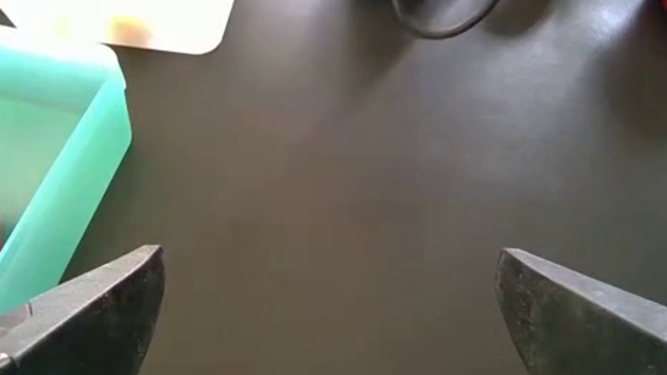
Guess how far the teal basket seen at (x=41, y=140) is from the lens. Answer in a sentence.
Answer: The distance between the camera and the teal basket seen at (x=41, y=140) comes out to 30.0 cm.
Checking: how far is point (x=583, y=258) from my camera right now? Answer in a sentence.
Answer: In this image, the depth of point (x=583, y=258) is roughly 29.6 cm.
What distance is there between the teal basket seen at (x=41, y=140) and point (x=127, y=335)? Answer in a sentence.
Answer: Point (x=127, y=335) lies at a distance from the teal basket seen at (x=41, y=140) of about 27.5 cm.
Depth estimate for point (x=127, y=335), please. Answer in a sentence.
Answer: From where the picture was taken, point (x=127, y=335) is about 8.4 cm away.
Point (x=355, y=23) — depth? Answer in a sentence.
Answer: Point (x=355, y=23) appears at a camera distance of 38.4 cm.
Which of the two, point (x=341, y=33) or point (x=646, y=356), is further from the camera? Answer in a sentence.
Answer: Comparing how far point (x=341, y=33) and point (x=646, y=356) are from the camera, the farther is point (x=341, y=33).
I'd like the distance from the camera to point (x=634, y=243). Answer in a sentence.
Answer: Measured from the camera, point (x=634, y=243) is 30.4 cm away.
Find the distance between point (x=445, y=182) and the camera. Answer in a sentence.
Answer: The camera sees point (x=445, y=182) at a depth of 31.4 cm.
